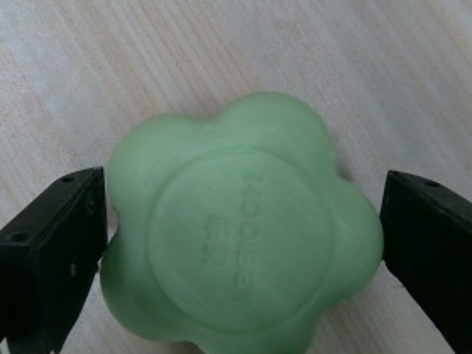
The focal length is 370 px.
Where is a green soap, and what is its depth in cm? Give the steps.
Location: (241, 232)
Endpoints: (117, 228), (381, 228)
Size in pixels = 381 - 117 = 264 px
Actual size ≈ 5.7 cm
Depth = focal length * actual size / size in pixels = 370 * 5.7 / 264 = 8.0 cm
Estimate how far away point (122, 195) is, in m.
0.079
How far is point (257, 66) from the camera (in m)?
0.110
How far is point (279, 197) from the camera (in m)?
0.076
